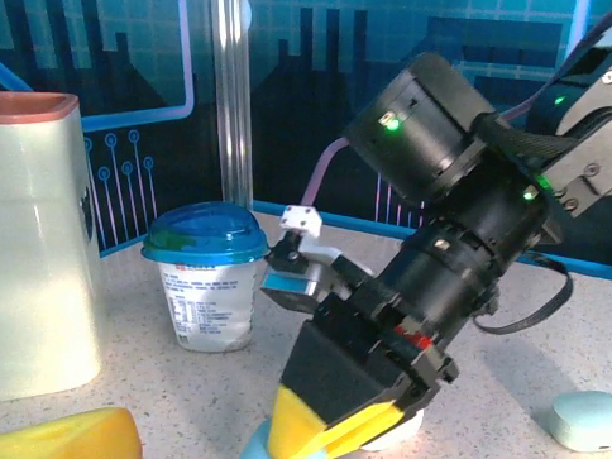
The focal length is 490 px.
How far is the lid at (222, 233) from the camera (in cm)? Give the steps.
Actual size ≈ 9.0 cm
Endpoints: (148, 233), (264, 233)
Size in the image = 264 - 148 = 116 px
Depth = focal length · actual size / size in the image = 490 · 9.0 / 116 = 38.0 cm
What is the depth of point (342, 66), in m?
0.726
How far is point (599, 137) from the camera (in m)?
0.232
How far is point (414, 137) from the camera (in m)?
0.255
